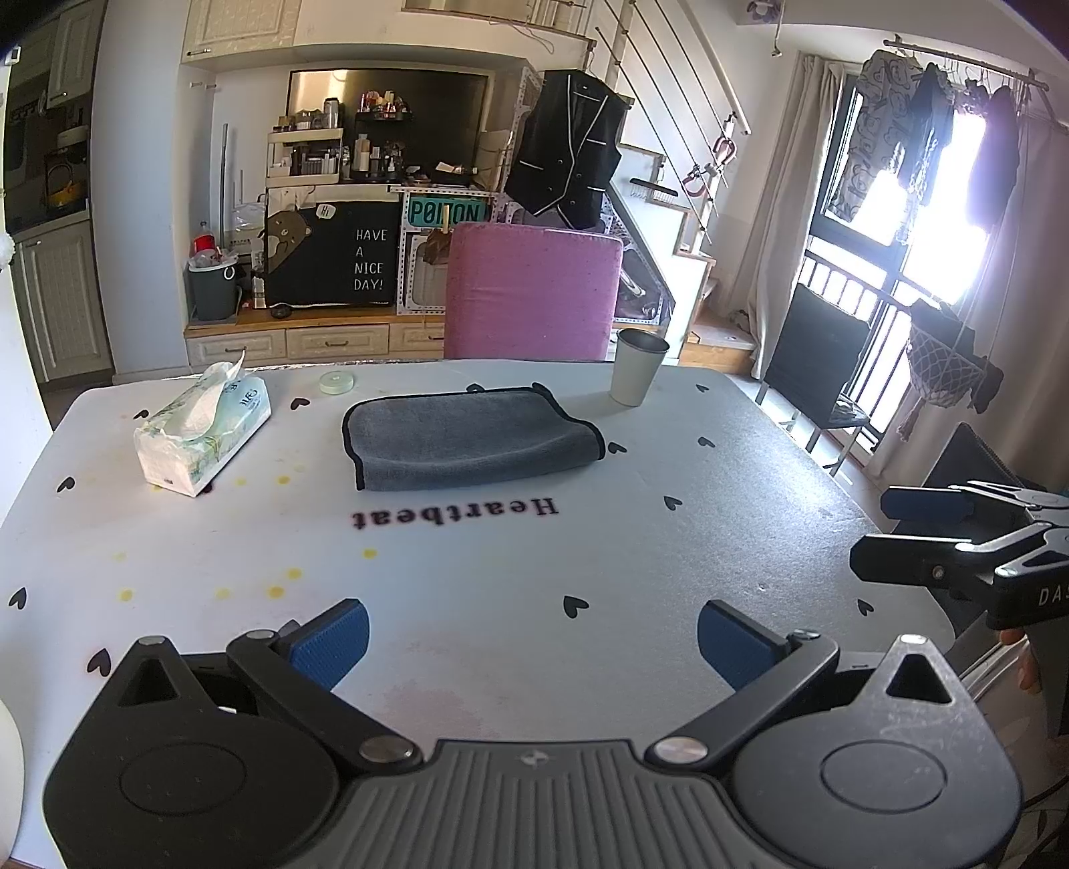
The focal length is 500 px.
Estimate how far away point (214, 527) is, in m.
0.430
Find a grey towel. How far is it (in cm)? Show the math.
Pixel: (488, 436)
Endpoints: (345, 449), (595, 426)
Span in the image = sqrt((595 - 345)**2 + (449 - 426)**2) = 251 px
Real span ~ 29.8 cm
Depth = focal length * real span / span in the image = 500 * 29.8 / 251 = 59.4 cm
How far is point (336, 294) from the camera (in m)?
1.998
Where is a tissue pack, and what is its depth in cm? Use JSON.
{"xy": [187, 442], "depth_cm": 42.9}
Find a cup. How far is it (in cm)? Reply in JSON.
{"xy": [640, 351], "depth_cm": 68.7}
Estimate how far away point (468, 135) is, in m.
1.993
